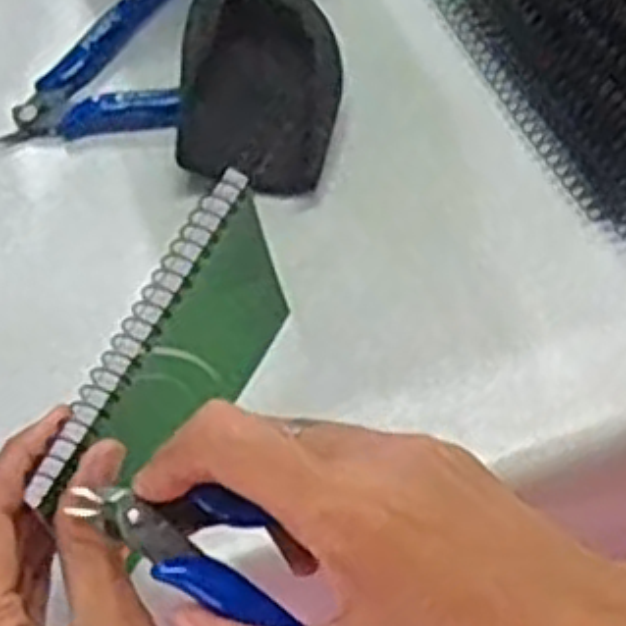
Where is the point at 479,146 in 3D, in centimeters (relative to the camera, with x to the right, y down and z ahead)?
(6.9, -6.9, 49.7)

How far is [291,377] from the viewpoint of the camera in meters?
0.451

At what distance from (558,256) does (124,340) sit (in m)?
0.186

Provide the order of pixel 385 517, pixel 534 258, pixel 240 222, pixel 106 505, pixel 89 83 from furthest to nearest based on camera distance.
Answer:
pixel 89 83, pixel 534 258, pixel 240 222, pixel 106 505, pixel 385 517

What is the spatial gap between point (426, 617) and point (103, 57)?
316 mm

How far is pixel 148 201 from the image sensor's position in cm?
49.2

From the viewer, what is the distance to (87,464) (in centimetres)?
35.4

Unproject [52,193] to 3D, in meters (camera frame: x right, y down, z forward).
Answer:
(-0.108, -0.049, 0.498)

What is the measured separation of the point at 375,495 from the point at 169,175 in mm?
231

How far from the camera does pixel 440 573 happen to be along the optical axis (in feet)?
0.993

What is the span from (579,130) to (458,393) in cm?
12.1

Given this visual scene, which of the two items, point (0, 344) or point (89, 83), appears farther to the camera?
point (89, 83)

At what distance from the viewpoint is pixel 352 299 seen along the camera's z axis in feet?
1.534

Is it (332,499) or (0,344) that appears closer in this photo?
(332,499)

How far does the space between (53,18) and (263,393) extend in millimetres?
210

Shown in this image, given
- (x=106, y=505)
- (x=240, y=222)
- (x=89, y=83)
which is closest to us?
(x=106, y=505)

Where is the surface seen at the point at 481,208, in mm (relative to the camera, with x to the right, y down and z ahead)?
(68, -42, 484)

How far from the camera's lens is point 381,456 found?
31.9 centimetres

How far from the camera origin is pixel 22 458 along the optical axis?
13.82 inches

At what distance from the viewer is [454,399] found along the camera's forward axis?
1.445 feet

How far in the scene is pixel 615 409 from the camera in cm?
43.8

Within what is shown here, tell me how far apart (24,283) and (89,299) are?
28 mm
